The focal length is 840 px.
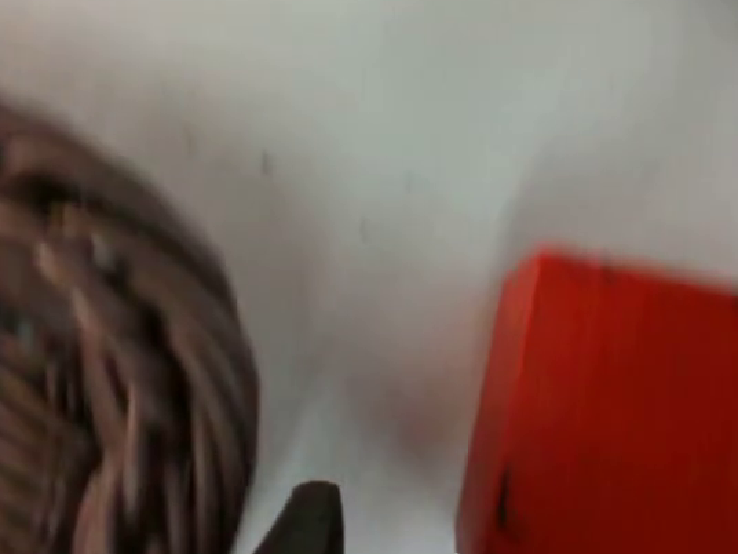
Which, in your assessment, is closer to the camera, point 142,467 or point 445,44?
point 142,467

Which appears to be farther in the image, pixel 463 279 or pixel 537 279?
pixel 463 279

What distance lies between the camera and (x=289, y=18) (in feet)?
0.557

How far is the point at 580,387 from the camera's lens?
111mm

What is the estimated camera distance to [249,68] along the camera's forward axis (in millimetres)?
170

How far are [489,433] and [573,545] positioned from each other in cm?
2.5

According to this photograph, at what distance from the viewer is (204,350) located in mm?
100

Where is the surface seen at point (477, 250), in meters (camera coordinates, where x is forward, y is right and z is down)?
(0.163, 0.021, -0.005)

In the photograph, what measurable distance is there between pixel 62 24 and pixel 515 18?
0.090 m

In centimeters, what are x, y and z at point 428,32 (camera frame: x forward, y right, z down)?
(16.8, 1.2, -4.8)

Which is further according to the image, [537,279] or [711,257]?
[711,257]

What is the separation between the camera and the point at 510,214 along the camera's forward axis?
0.536 ft

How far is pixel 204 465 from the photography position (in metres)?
0.099

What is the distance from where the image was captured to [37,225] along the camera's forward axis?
104 millimetres

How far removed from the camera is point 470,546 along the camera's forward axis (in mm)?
120

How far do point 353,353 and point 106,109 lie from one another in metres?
0.069

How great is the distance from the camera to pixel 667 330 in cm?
11.2

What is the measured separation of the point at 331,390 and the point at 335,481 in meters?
0.017

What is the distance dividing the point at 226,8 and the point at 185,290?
0.291 feet

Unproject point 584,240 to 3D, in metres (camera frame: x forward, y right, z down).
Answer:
(0.162, 0.042, -0.007)

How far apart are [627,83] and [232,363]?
4.09 inches
